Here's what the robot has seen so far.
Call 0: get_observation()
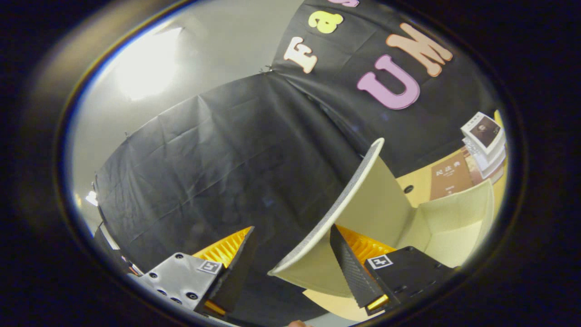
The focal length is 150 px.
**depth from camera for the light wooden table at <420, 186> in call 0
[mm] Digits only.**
483

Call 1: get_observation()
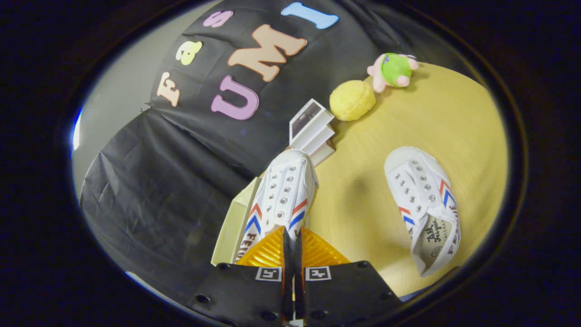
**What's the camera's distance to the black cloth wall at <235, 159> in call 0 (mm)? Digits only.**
689

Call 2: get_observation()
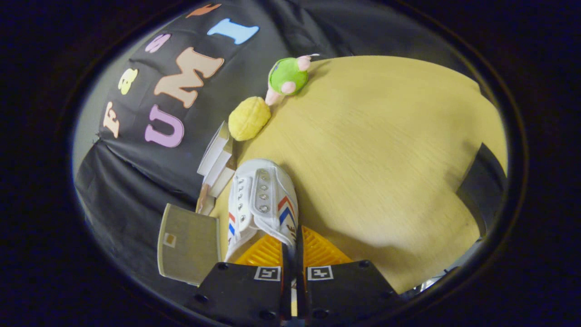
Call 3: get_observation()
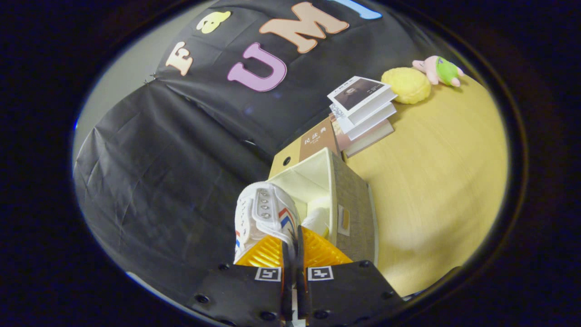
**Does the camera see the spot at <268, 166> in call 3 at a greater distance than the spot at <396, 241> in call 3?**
yes

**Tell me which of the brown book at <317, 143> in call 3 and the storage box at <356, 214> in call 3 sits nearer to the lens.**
storage box

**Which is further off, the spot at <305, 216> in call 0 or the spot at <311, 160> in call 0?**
spot at <311, 160> in call 0

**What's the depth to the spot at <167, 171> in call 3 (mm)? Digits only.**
601

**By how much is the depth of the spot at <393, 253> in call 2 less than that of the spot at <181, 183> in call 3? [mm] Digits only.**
556

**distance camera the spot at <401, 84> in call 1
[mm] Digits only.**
257

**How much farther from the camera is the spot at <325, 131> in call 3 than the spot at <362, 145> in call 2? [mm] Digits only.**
398

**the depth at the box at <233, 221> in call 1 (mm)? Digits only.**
431

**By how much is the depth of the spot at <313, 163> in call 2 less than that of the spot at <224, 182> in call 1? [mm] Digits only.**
848

